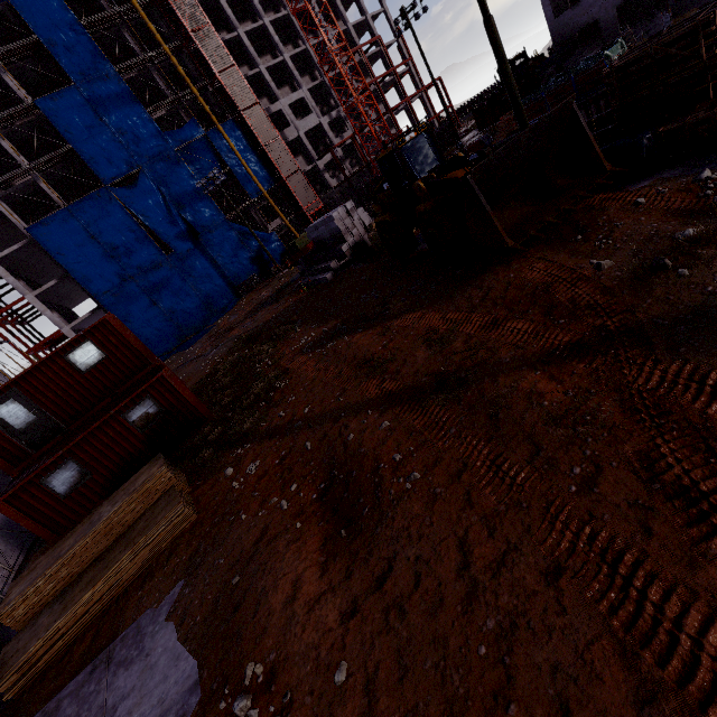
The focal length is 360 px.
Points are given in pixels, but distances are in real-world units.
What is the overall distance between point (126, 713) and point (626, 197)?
14.4 metres

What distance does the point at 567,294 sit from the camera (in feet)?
24.3

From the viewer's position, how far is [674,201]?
8055mm

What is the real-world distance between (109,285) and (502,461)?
4183 centimetres

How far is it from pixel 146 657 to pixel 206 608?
3.94ft

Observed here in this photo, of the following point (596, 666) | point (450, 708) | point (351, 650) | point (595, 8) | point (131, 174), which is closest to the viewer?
point (596, 666)

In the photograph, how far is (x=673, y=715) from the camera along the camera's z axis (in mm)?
2715

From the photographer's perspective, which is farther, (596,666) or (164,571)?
(164,571)

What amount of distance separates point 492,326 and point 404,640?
6180 millimetres

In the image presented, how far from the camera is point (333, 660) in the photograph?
4.39 metres

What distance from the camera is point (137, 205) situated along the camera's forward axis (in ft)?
120

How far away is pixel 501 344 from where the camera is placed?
7.45 metres

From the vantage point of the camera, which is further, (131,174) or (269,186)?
(269,186)

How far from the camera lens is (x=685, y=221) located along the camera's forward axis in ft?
24.3

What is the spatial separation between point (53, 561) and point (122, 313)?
112 feet

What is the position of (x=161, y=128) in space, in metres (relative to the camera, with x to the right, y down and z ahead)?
(-22.61, -26.47, 41.22)

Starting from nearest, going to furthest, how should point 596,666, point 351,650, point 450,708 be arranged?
point 596,666 → point 450,708 → point 351,650

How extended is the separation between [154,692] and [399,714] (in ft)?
13.6

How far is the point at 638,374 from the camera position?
16.9 ft

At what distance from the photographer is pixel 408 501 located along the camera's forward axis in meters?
5.63

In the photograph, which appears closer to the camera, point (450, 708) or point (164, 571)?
point (450, 708)

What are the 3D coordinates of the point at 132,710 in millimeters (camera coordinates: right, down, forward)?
(-3350, 5229, 5320)

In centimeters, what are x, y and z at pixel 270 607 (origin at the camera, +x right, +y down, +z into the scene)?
(-130, 368, 529)
